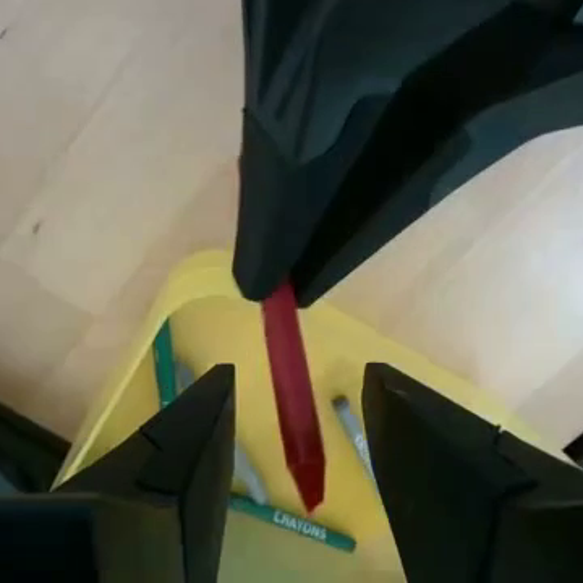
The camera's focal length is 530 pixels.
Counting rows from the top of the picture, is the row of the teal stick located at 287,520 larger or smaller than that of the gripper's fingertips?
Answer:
larger
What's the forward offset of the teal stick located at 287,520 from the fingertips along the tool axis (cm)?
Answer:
~11.4 cm
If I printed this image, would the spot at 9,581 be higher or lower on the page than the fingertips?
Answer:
lower
